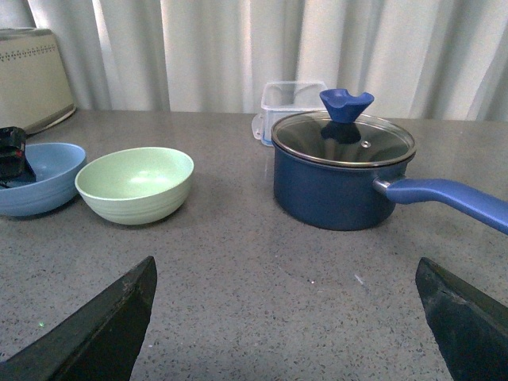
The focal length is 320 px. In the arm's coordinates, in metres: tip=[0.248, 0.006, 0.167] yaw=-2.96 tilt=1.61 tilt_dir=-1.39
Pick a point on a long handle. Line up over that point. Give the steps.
Long handle: at (480, 205)
Going straight down, the gripper lands: below the picture
Gap right in the picture ≈ 0.167 m
Gap up in the picture ≈ 0.136 m
Picture right, in the arm's axes = (cos(yaw), sin(yaw)) = (cos(-2.96), sin(-2.96)) = (-0.984, -0.181)
Picture up, in the arm's axes = (-sin(yaw), cos(yaw)) = (0.181, -0.984)
Move = gap right · picture right + gap up · picture up = 0.167 · (-0.984, -0.181) + 0.136 · (0.181, -0.984) = (-0.140, -0.164) m
New position = tip + move = (0.248, 0.006) + (-0.140, -0.164) = (0.108, -0.158) m
Distance to move = √((-0.140)² + (-0.164)²) = 0.216 m
Already lined up (within 0.02 m)? 0.216 ≥ 0.02, so no
